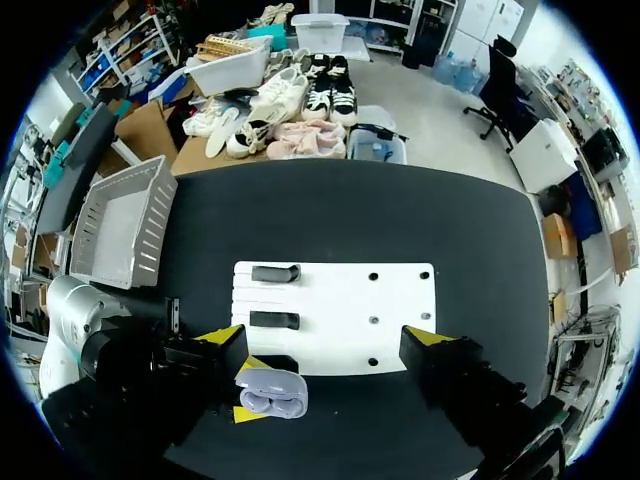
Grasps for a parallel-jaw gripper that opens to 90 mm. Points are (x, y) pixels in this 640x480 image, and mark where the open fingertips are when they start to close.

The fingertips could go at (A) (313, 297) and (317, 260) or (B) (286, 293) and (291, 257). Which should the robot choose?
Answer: B

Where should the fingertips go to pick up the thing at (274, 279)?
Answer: [[278, 290], [279, 261]]

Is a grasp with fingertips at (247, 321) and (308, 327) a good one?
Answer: Yes

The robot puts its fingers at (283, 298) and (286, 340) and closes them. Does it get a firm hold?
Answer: Yes

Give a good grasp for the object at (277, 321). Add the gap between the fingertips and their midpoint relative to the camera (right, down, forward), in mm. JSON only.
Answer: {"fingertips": [[277, 304], [277, 333]], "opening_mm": 41, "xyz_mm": [-63, 91, 267]}

